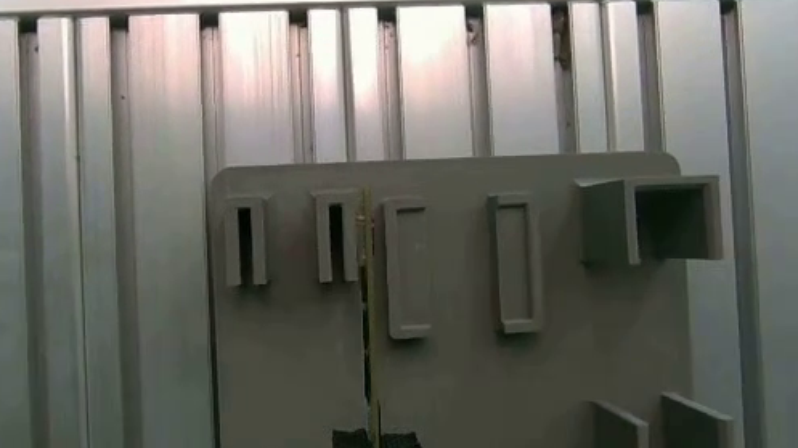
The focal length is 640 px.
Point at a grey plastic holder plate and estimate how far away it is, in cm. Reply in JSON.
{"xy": [504, 334], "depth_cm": 27.4}
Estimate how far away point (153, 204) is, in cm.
27.9
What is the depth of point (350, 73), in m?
0.285
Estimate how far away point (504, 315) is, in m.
0.265
